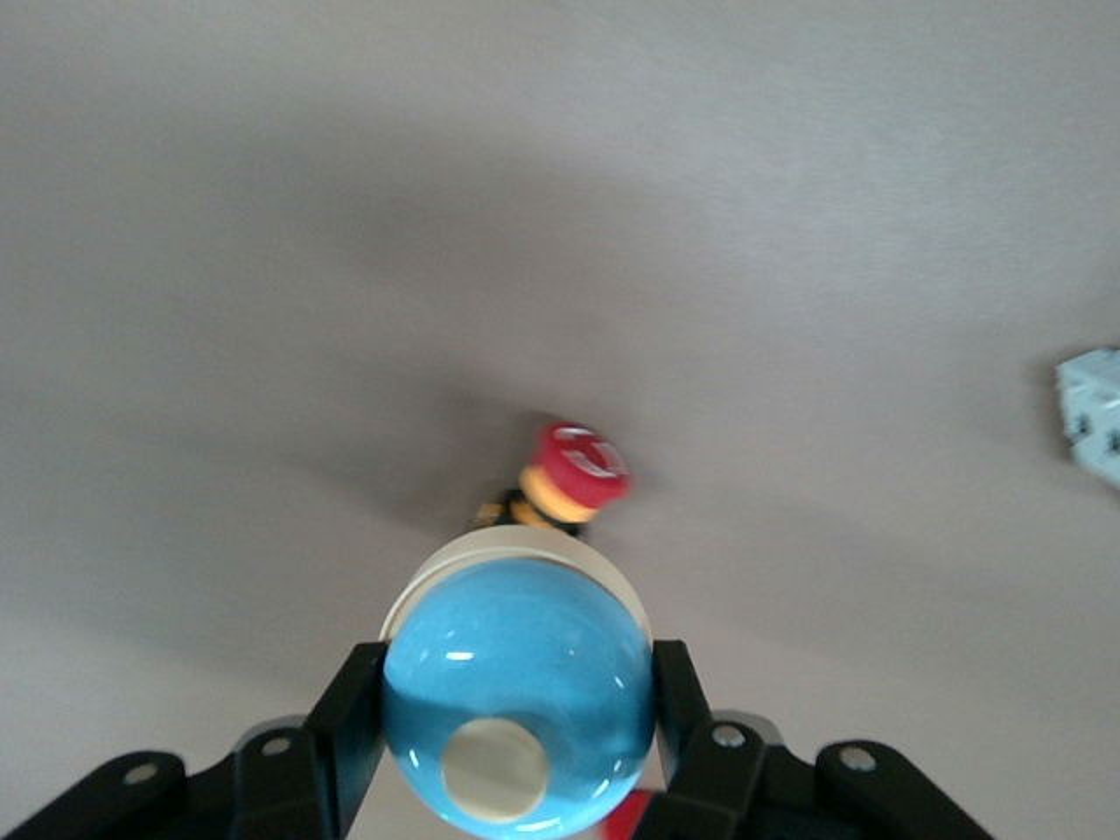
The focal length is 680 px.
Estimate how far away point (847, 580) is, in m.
0.284
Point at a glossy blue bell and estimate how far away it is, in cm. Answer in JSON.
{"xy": [520, 692], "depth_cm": 12.3}
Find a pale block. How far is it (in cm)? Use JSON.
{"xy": [1094, 412], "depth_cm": 23.4}
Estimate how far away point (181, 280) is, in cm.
26.2
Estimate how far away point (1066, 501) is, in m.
0.265
